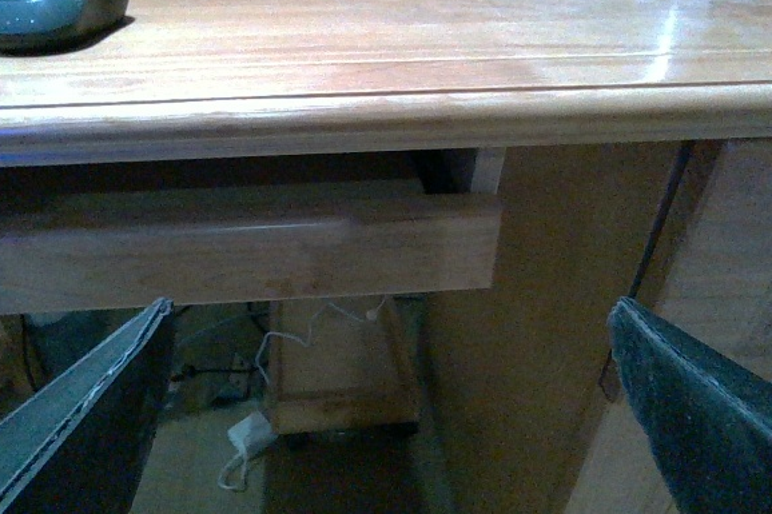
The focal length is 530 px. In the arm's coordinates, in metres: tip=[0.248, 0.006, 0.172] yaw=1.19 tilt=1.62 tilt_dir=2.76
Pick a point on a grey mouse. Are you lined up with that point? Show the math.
Grey mouse: pixel (34, 7)
Where the gripper would land, going straight down: (386, 333)
Error right in the image ~ -0.164 m
Error up in the image ~ 0.200 m
Image right, in the arm's axes = (cos(yaw), sin(yaw)) = (cos(1.19), sin(1.19)) = (0.372, 0.928)
Image up, in the arm's axes = (-sin(yaw), cos(yaw)) = (-0.928, 0.372)
Move = error right * image right + error up * image up = -0.164 * (0.372, 0.928) + 0.200 * (-0.928, 0.372) = (-0.247, -0.078) m
New position = tip + move = (0.248, 0.006) + (-0.247, -0.078) = (0.001, -0.072) m
Distance to move = sqrt((-0.247)**2 + (-0.078)**2) = 0.259 m
Lined up (within 0.02 m)? 0.259 >= 0.02, so no
